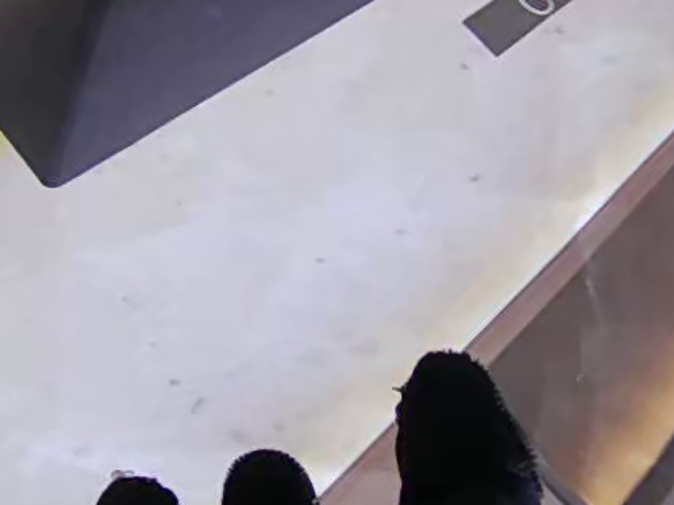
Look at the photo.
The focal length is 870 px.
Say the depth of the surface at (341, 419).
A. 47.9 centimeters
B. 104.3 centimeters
A

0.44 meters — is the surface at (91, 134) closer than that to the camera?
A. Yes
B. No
A

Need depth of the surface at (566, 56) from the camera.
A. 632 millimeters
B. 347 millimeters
A

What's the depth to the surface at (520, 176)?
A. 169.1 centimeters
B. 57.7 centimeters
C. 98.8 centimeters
B

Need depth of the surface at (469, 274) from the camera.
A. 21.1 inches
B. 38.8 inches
A

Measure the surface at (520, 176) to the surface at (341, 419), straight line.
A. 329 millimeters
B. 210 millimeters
B

